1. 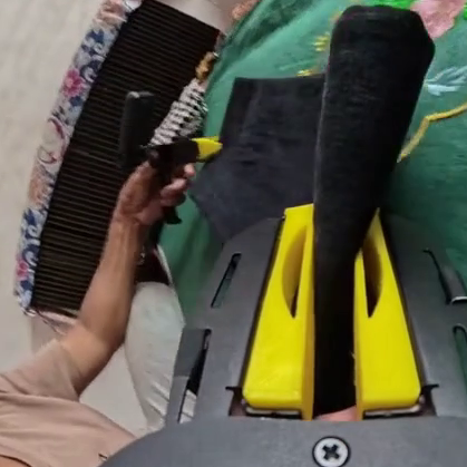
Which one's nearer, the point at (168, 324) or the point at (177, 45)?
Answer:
point at (168, 324)
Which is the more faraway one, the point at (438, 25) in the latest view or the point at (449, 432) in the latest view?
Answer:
point at (438, 25) in the latest view
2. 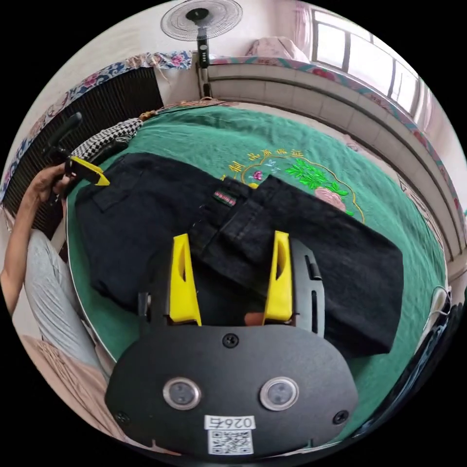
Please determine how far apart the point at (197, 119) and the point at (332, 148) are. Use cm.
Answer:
67.8
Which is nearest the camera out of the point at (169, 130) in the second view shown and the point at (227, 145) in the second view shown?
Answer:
point at (227, 145) in the second view shown
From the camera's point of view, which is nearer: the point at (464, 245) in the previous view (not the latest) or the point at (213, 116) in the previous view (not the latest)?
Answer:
point at (464, 245) in the previous view (not the latest)
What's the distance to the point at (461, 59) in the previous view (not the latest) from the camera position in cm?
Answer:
19.4
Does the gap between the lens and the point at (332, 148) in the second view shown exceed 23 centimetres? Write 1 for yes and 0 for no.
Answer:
1
